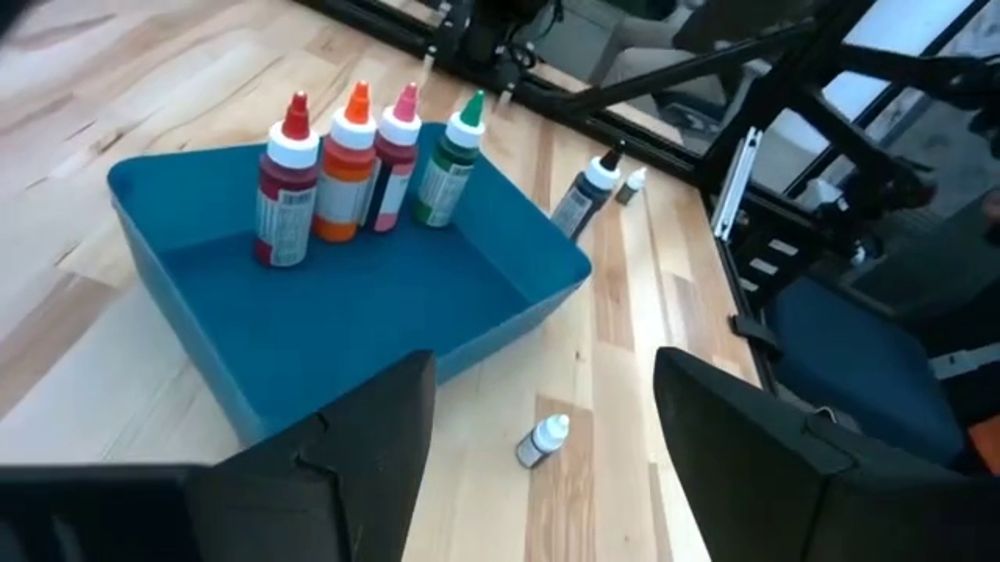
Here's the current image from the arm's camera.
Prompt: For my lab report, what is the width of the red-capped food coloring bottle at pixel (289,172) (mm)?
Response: 31

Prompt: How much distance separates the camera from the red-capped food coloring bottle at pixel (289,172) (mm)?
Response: 293

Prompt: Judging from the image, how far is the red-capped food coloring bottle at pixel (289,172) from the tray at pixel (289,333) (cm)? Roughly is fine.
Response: 10

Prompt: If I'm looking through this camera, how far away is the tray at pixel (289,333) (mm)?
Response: 317

